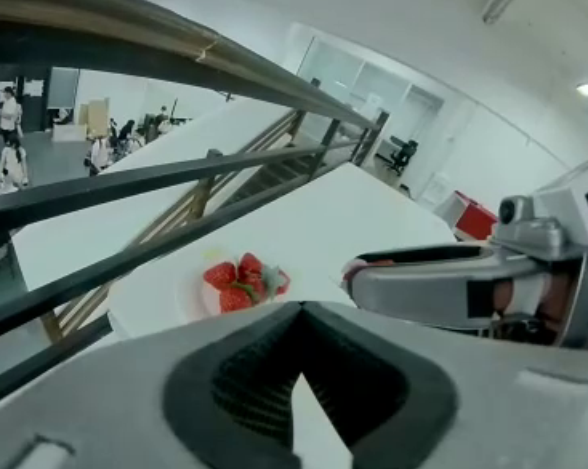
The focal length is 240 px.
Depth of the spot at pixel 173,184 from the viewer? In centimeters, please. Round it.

39 centimeters.

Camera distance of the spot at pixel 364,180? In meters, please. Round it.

About 1.05 meters.

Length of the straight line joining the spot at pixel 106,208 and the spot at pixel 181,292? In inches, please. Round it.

91 inches

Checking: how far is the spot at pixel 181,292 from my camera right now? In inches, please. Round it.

About 10 inches.

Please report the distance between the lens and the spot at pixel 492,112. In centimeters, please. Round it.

It's about 287 centimeters away.

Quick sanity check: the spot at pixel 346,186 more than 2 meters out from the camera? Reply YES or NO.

NO

